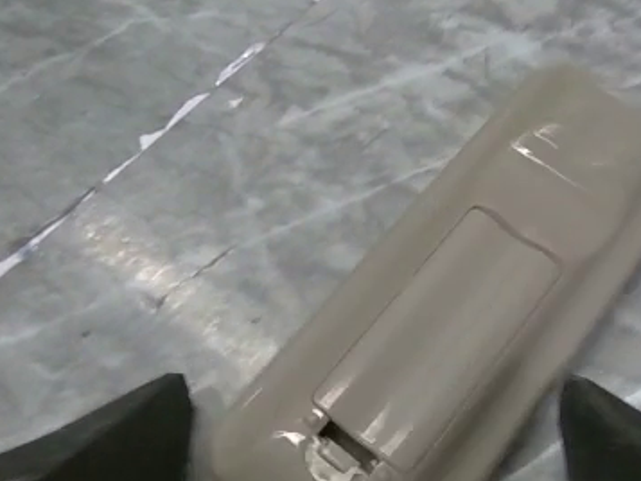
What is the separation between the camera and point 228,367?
0.160m

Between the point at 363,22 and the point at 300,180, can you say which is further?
the point at 363,22

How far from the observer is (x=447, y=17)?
20.8 cm

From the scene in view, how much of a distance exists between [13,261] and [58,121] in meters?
0.041

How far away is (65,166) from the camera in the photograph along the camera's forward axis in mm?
187

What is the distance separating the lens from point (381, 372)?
0.134 metres

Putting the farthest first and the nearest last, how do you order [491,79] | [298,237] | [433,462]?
[491,79] > [298,237] > [433,462]

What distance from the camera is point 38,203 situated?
0.596ft

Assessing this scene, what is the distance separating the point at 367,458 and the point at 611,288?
2.63 inches

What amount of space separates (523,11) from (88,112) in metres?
0.125

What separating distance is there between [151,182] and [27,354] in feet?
0.166

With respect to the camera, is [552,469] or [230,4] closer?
[552,469]

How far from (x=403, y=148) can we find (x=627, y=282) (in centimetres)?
6.7

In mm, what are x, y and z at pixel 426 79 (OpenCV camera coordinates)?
(30, -44, 197)

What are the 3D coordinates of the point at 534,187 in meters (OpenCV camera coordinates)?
(0.047, -0.012, 0.151)

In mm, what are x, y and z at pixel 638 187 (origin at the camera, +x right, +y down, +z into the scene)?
(72, -12, 154)

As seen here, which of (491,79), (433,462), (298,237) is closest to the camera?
(433,462)

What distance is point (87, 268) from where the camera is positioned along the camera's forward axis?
0.568 feet

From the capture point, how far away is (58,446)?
0.343ft

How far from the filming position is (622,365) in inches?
6.17

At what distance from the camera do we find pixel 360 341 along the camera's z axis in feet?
0.451

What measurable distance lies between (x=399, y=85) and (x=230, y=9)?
2.12 inches

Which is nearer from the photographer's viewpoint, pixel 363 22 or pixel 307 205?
pixel 307 205
